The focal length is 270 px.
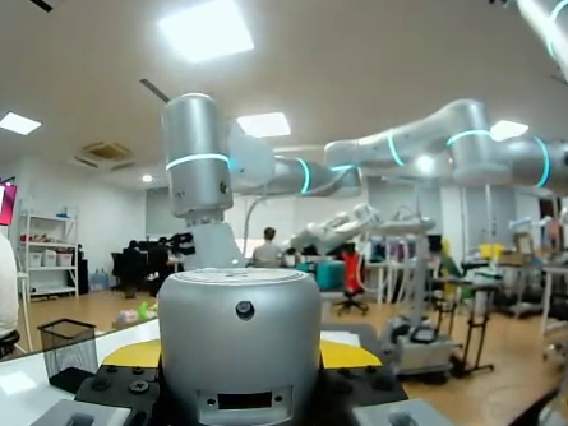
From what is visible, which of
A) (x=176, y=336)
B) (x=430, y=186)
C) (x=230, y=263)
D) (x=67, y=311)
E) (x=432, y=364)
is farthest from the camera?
(x=430, y=186)

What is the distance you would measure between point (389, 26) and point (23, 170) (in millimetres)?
5580

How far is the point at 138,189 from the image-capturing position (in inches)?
220.97

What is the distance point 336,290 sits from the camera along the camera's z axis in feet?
5.370

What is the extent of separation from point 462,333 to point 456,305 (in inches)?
23.60

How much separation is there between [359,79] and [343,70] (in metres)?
0.228

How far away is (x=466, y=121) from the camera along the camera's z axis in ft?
1.486

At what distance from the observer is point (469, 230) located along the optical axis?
389.4 centimetres

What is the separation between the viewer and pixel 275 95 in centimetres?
278.4

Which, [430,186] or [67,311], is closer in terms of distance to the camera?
[67,311]

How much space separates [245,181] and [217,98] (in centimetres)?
269.8

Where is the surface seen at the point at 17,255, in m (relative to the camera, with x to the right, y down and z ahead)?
(-4.324, 0.652, 2.758)

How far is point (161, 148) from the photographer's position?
12.926 ft

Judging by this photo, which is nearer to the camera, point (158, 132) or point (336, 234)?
point (336, 234)

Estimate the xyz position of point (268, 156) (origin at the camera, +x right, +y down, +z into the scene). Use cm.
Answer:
(-2.6, -10.1, 47.3)

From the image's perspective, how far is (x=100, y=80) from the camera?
200.3 centimetres

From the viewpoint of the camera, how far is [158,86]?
2.339 metres

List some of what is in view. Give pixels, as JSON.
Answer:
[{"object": "single grey inspection probe", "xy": [240, 308]}]
